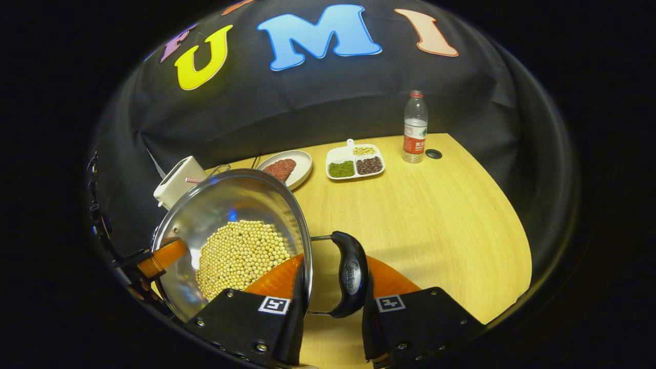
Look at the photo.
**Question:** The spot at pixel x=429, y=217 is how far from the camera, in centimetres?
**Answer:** 28.0 cm.

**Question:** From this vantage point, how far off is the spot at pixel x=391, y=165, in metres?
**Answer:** 0.423 m.

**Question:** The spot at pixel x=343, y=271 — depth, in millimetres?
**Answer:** 96 mm.

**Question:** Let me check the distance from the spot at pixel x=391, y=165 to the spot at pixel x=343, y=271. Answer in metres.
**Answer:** 0.389 m.

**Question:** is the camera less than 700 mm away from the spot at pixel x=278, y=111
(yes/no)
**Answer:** Yes.

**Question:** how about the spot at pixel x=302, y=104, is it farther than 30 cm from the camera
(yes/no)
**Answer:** Yes.

